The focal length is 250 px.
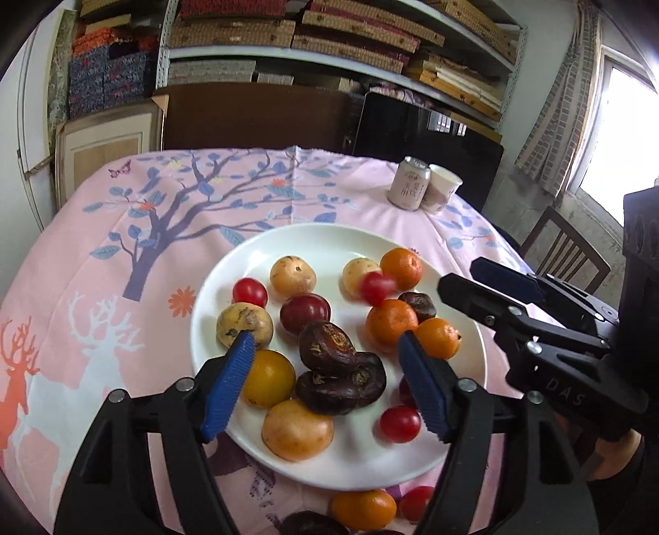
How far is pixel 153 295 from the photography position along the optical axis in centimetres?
20.5

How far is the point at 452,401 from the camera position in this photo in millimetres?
69

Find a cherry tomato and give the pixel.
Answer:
[416,503]

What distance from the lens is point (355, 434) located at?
154 mm

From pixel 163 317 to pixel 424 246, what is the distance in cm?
35.5

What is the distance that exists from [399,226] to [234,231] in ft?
0.837

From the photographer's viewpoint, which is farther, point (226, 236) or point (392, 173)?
point (392, 173)

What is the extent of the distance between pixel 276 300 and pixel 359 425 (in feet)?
0.421

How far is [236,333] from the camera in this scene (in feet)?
0.532

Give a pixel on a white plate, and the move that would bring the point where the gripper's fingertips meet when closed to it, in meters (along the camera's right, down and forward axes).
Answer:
(230, 280), offset (-0.081, -0.027, 0.077)

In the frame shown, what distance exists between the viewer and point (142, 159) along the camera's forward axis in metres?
0.402

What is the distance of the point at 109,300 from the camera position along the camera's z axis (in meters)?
0.181

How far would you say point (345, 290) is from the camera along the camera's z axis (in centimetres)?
25.6

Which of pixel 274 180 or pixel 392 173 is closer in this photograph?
pixel 274 180

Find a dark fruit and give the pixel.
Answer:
(309, 525)

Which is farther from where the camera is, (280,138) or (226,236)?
(280,138)

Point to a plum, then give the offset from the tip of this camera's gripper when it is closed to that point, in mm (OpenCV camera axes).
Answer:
[305, 313], offset (-14, -4, 50)

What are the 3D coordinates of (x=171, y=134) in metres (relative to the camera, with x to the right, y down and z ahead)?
(-0.664, -0.590, 0.826)

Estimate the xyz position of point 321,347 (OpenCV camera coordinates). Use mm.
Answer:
(-3, 46, 148)

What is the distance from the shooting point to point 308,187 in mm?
425

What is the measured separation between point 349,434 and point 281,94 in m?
1.154
